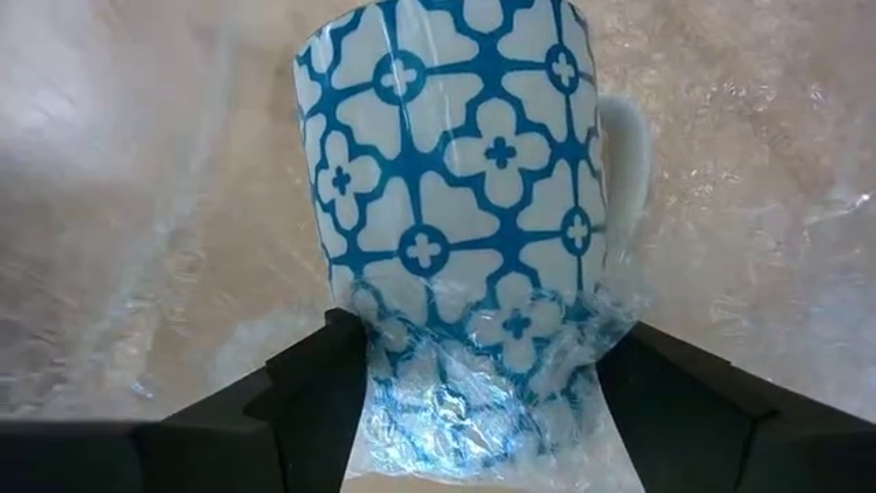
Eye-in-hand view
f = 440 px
finger alignment to the mug = Left: 0.4 cm; up: 3.1 cm.
